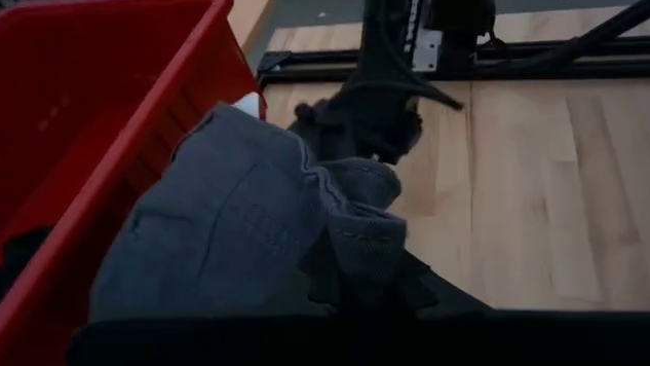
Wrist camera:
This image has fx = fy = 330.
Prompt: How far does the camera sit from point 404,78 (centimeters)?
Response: 28.5 cm

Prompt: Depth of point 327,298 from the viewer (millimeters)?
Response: 61 mm

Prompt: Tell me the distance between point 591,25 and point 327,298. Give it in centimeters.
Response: 76.8 cm

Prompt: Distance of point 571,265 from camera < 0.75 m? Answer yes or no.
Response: yes

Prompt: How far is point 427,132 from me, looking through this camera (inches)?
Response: 21.1 in

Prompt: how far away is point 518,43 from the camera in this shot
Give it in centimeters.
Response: 57.7 cm

